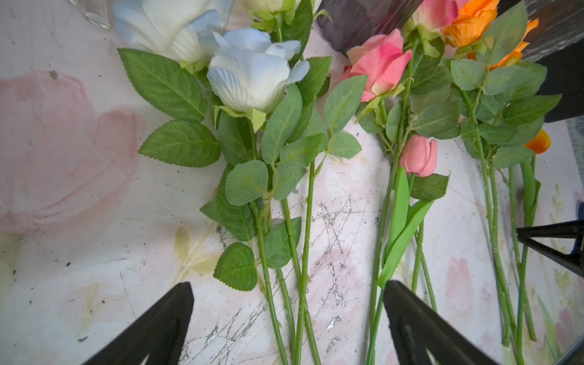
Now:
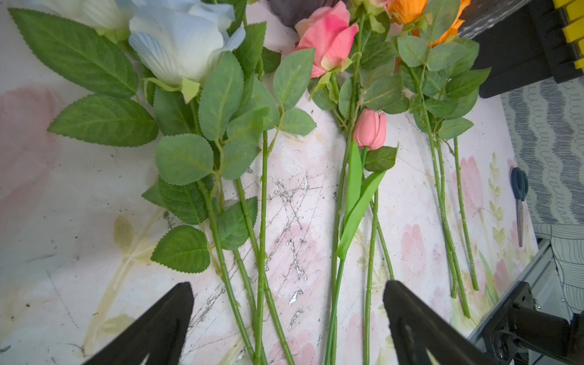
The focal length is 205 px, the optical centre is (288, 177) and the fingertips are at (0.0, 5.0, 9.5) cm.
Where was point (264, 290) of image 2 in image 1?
[304, 313]
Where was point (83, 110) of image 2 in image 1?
[165, 134]
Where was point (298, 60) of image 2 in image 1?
[350, 86]
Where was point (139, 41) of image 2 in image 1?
[216, 75]
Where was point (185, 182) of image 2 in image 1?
[243, 202]
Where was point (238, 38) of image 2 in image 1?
[302, 70]
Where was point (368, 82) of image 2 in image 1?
[419, 107]
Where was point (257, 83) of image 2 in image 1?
[313, 110]
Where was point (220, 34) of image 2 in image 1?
[288, 68]
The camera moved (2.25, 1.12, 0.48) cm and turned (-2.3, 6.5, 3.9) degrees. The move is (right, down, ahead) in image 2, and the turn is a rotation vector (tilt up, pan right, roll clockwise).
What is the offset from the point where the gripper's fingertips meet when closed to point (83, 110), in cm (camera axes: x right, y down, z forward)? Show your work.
In image 1: (165, 134)
Lens distortion: small
Corrected for the turn = (165, 134) rotated by (2.3, -6.5, -3.9) degrees = (126, 132)
Shift in x = 126 - 83 = 43 px
Pixels from centre = 126 - 288 = -162 px
Depth = (focal length * move right - pixels from centre * move ahead) / shift = (205 * 2.25 - (-162) * 0.48) / 43 = (461.25 - (-77.76)) / 43 = 539.01 / 43 = 12.5 cm
Right of the camera ~ -12.5 cm
Down from the camera ~ -3.8 cm
Offset = (right, down, depth) - fingertips = (-12.5, -3.8, 12.5) - (0.0, 5.0, 9.5) = (-12.5, -8.8, 3.0) cm
Between the fingers? no
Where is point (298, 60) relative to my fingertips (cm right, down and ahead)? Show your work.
In image 1: (350, 86)
Lens distortion: small
Corrected for the turn = (350, 86) rotated by (2.3, -6.5, -3.9) degrees = (320, 75)
Shift in x = 320 - 298 = 22 px
Pixels from centre = 320 - 288 = 32 px
Depth = (focal length * move right - pixels from centre * move ahead) / shift = (205 * 2.25 - 32 * 0.48) / 22 = (461.25 - 15.36) / 22 = 445.89 / 22 = 20.3 cm
Right of the camera ~ 1.0 cm
Down from the camera ~ -10.9 cm
Offset = (right, down, depth) - fingertips = (1.0, -10.9, 20.3) - (0.0, 5.0, 9.5) = (1.0, -15.9, 10.8) cm
Between the fingers? no
